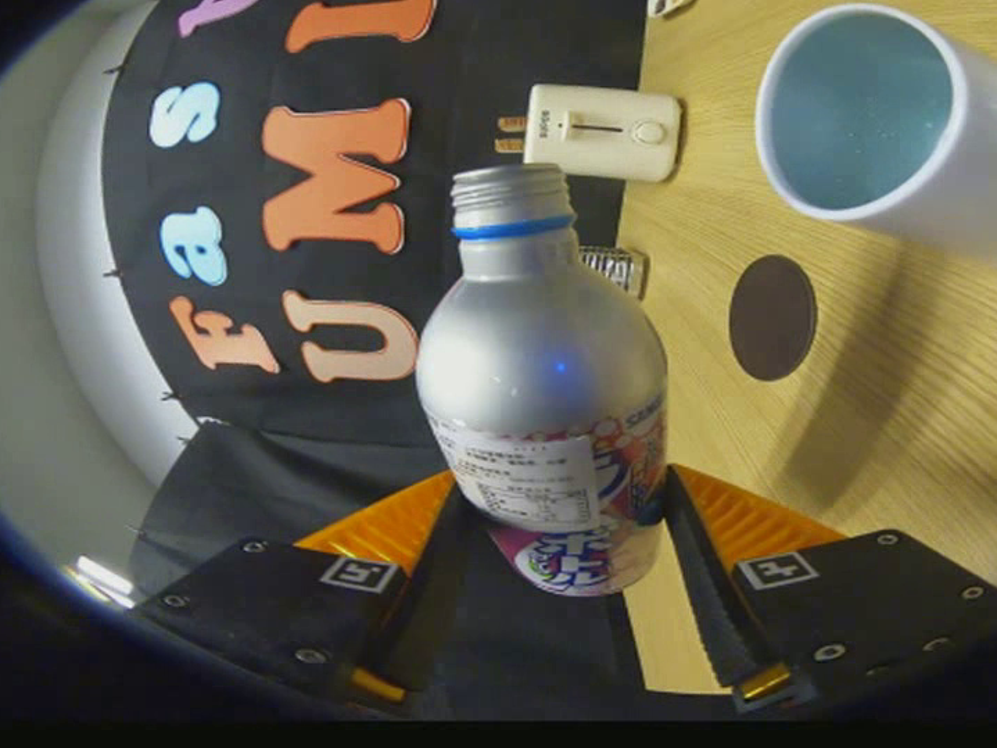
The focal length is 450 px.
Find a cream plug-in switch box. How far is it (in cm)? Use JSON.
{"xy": [609, 132], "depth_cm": 41.0}
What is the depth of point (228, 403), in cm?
111.4
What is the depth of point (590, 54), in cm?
66.1
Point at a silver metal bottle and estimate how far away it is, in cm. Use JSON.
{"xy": [538, 353], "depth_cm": 9.6}
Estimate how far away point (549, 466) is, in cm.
10.0
